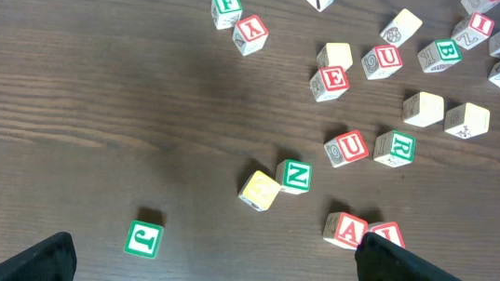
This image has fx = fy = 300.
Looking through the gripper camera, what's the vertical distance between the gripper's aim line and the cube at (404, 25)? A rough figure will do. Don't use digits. up: four centimetres
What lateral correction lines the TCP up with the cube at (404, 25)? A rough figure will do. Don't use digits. right: twenty-four centimetres
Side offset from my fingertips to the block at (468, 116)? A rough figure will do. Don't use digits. right: thirty centimetres
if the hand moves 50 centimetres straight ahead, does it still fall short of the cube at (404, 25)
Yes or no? no
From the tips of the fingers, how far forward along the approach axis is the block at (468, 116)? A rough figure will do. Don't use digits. twenty-six centimetres
